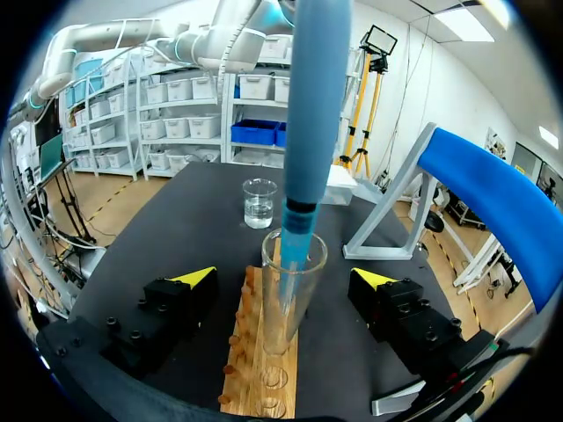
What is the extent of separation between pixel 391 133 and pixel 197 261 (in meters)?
2.572

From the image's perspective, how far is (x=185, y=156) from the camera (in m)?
1.728

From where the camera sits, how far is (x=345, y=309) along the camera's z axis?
0.237m

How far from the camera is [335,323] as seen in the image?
0.216m

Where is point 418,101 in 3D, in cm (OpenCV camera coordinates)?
(182.1, -142.2, 175.5)

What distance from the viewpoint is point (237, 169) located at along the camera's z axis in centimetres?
60.7

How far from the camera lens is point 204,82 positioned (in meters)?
1.368

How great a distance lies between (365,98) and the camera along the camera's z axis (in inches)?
70.84

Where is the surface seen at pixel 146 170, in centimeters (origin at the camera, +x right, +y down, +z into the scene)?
(-179.0, -45.4, 187.5)

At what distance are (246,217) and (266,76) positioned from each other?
1.455 metres

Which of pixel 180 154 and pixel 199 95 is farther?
pixel 180 154

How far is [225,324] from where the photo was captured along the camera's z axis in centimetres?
19.8

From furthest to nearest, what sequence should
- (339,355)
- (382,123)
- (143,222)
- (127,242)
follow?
(382,123) > (143,222) > (127,242) > (339,355)

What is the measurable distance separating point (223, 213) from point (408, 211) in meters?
2.452

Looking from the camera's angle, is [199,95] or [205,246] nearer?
[205,246]

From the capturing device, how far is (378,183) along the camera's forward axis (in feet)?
7.792

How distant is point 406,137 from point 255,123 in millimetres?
2040
